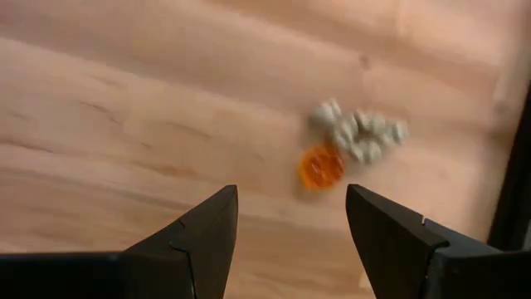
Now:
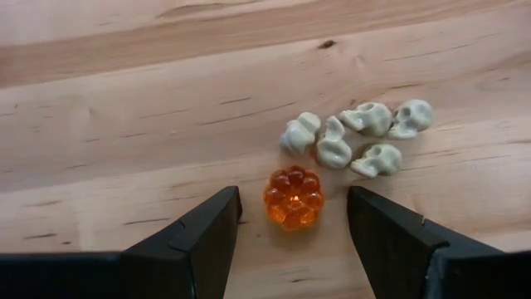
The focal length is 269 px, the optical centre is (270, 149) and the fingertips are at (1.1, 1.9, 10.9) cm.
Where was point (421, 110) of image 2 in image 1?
[402, 131]
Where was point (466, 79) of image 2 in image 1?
[435, 122]
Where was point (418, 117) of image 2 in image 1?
[399, 134]
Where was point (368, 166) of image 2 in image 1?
[360, 152]
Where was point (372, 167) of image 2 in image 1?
[362, 154]
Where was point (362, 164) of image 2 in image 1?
[358, 150]
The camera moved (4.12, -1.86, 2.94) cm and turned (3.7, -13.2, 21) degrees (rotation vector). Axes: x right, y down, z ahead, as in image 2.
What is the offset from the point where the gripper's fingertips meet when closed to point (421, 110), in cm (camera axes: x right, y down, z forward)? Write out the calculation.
Same point in image 1: (402, 131)
Lens distortion: small
Corrected for the turn = (402, 131) rotated by (-3.7, 13.2, -21) degrees = (472, 82)
Disparity in x = 472 - 421 = 51 px
Pixels from centre = 472 - 270 = 202 px
Depth = (focal length * move right - pixels from centre * move ahead) / disparity = (269 * 4.12 - 202 * 2.94) / 51 = (1108.28 - 593.88) / 51 = 514.4 / 51 = 10.1 cm
Right of the camera = (x - centre x) * depth / focal length = (421 - 270) * 10.1 / 269 = 5.7 cm
Down from the camera = (y - centre y) * depth / focal length = (110 - 149) * 10.1 / 269 = -1.5 cm
Offset = (right, down, depth) - fingertips = (5.7, -1.5, 10.1) - (1.1, 1.9, 10.9) = (4.6, -3.4, -0.8) cm
Between the fingers? no
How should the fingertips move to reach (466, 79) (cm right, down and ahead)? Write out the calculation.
Same point in image 1: (435, 122)
Lens distortion: small
Corrected for the turn = (435, 122) rotated by (-3.7, 13.2, -21) degrees = (509, 56)
Disparity in x = 509 - 466 = 43 px
Pixels from centre = 509 - 270 = 239 px
Depth = (focal length * move right - pixels from centre * move ahead) / disparity = (269 * 4.12 - 239 * 2.94) / 43 = (1108.28 - 702.66) / 43 = 405.62 / 43 = 9.4 cm
Right of the camera = (x - centre x) * depth / focal length = (466 - 270) * 9.4 / 269 = 6.8 cm
Down from the camera = (y - centre y) * depth / focal length = (79 - 149) * 9.4 / 269 = -2.4 cm
Offset = (right, down, depth) - fingertips = (6.8, -2.4, 9.4) - (1.1, 1.9, 10.9) = (5.7, -4.3, -1.5) cm
Between the fingers? no
